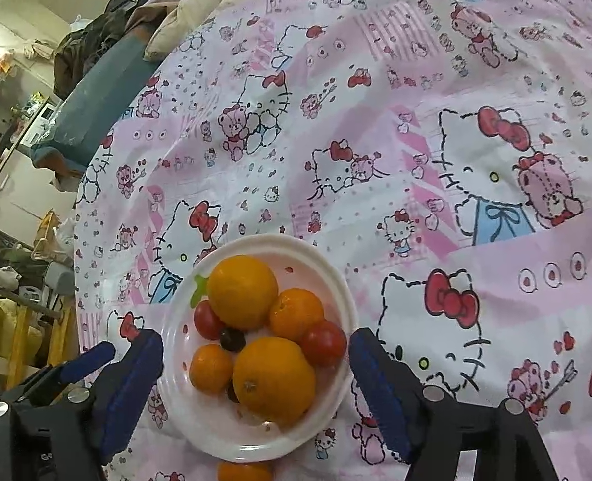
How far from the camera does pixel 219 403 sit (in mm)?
241

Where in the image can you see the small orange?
[211,368]

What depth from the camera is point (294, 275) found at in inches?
10.33

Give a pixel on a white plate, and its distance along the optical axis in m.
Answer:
(332, 292), 0.229 m

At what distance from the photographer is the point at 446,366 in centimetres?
16.7

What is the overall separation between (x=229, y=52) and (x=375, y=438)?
575 mm

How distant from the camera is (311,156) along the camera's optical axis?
285mm

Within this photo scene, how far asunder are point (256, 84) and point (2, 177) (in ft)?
8.134

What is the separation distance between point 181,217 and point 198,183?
5.1cm

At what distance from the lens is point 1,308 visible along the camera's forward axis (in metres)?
1.115

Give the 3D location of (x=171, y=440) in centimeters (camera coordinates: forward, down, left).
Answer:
(24.0, 20.2, 12.0)

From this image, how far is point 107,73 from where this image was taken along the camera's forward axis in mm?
478

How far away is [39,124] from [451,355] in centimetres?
302.7

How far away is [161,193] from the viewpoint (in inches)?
15.02

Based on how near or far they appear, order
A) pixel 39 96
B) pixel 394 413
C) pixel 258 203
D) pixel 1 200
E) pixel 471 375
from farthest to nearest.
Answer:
1. pixel 39 96
2. pixel 1 200
3. pixel 258 203
4. pixel 471 375
5. pixel 394 413

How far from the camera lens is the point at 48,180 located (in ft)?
6.152

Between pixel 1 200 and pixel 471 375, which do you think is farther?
pixel 1 200

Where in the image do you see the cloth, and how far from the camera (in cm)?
(466, 123), 23.1 cm

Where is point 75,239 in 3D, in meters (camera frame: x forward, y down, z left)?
(0.391, -0.005, 0.345)
